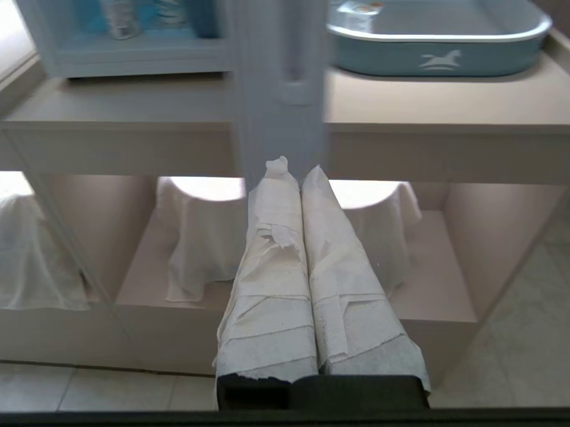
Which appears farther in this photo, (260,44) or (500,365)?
(500,365)

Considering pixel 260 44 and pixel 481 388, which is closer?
pixel 260 44

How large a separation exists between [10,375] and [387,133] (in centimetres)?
132.8

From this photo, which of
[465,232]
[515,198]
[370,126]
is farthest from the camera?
[465,232]

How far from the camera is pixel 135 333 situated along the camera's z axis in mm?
976

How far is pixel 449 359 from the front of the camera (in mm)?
983

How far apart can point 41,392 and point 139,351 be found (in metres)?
0.372

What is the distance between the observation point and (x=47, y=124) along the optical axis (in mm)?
520

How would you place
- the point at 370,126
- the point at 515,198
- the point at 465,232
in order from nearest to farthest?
1. the point at 370,126
2. the point at 515,198
3. the point at 465,232

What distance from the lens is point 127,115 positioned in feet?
1.709

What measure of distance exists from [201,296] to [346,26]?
0.631 meters

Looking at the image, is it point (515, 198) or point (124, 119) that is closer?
point (124, 119)

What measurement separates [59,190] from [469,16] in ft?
2.757

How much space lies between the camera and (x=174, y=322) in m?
0.922

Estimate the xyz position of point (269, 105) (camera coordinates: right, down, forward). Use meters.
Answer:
(-0.008, -0.054, 0.191)

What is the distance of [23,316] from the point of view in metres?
0.938

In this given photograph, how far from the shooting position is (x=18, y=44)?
0.715 meters

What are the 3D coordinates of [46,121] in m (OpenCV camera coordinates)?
(-0.333, -0.128, 0.518)

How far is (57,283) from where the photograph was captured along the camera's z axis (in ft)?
2.839

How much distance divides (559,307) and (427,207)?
67.0 centimetres

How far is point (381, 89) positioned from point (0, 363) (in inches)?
54.49

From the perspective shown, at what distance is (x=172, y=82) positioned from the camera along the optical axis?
58.3cm

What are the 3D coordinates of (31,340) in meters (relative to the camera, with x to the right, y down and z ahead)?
(-0.711, 0.357, 1.039)
